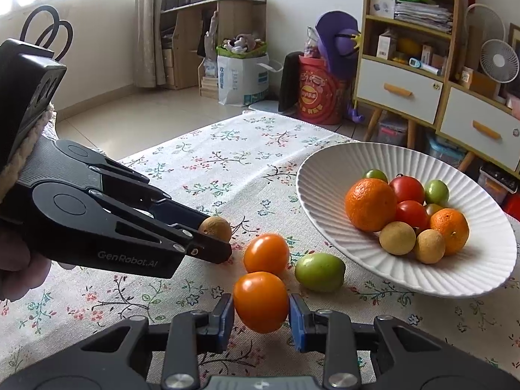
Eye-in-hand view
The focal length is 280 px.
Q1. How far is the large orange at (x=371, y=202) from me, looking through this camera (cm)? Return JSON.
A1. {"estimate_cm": 18.5}

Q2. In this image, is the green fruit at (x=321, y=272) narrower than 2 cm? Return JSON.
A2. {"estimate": false}

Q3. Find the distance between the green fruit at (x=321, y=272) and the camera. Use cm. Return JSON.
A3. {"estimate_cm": 17.4}

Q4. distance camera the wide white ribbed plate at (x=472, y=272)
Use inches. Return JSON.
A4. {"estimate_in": 6.1}

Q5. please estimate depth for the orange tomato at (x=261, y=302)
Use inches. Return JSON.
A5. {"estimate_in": 5.3}

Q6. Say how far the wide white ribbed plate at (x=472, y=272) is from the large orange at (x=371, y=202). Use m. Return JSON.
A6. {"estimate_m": 0.094}

